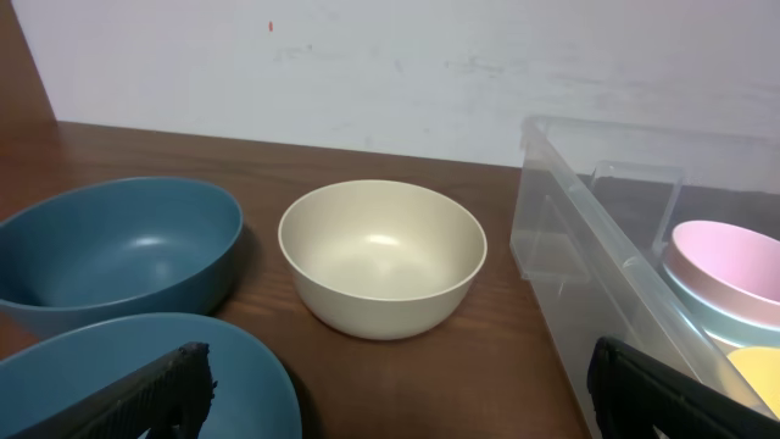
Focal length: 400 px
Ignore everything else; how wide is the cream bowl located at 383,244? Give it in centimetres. The cream bowl located at 383,244 is roughly 15.5 cm across.
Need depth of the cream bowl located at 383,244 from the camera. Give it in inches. Relative to the camera, the cream bowl located at 383,244 sits at a depth of 15.7 in.
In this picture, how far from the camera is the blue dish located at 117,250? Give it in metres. Measured from the camera, the blue dish located at 117,250 is 0.357 m away.
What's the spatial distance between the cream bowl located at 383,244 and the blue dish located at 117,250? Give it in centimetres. The distance from the cream bowl located at 383,244 to the blue dish located at 117,250 is 24.5 cm.
